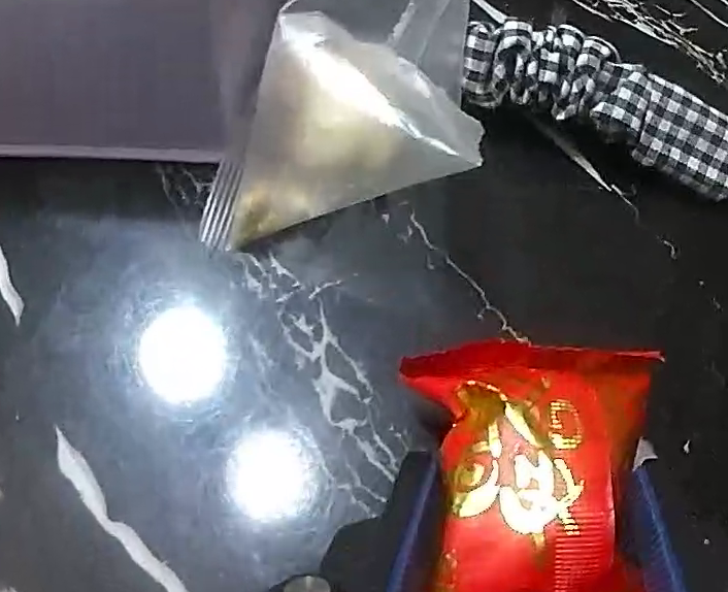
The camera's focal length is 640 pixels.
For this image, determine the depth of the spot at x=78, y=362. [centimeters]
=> That's 14.1 centimeters.
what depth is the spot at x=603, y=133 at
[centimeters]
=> 15.9 centimeters or so.
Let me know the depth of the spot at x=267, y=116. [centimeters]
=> About 13.9 centimeters from the camera.
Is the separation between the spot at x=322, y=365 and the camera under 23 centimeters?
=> Yes.
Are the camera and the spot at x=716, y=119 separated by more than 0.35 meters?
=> No.
